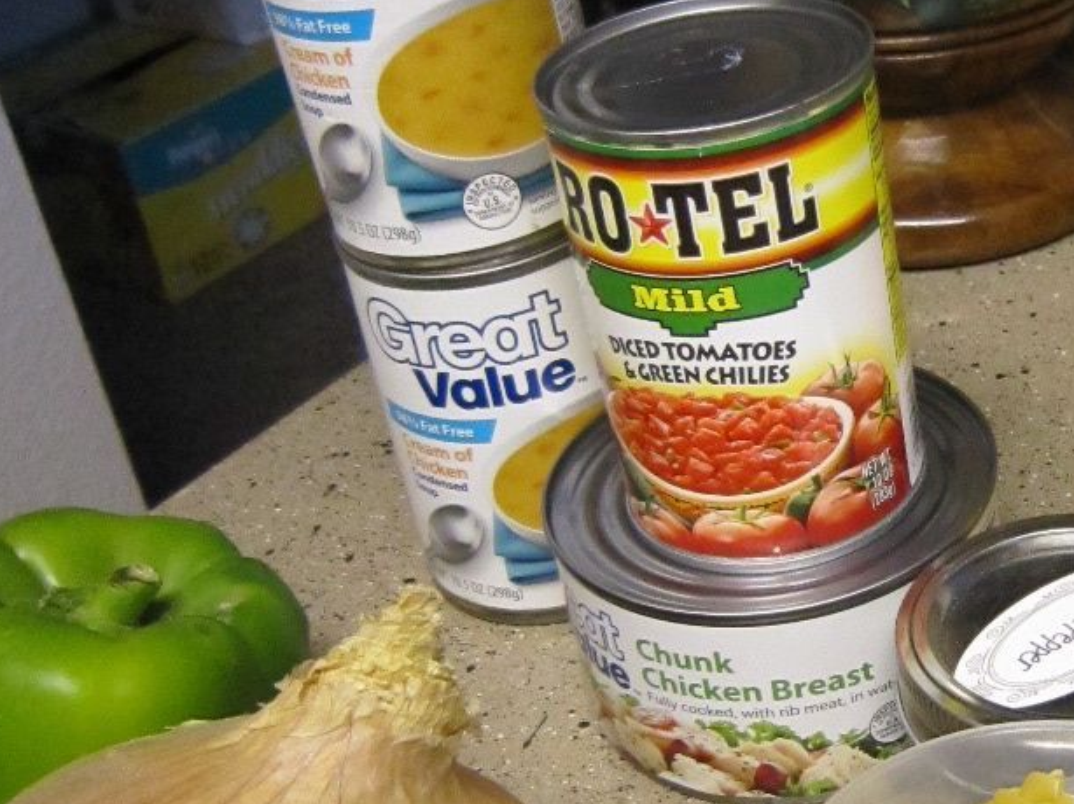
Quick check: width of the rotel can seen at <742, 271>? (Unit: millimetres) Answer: The width across the rotel can seen at <742, 271> works out to 62 mm.
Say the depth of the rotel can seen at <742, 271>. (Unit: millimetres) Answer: The rotel can seen at <742, 271> lies at roughly 511 mm from the camera.
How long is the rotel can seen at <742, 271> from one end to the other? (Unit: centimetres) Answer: The longest measurement of the rotel can seen at <742, 271> is around 11 cm.
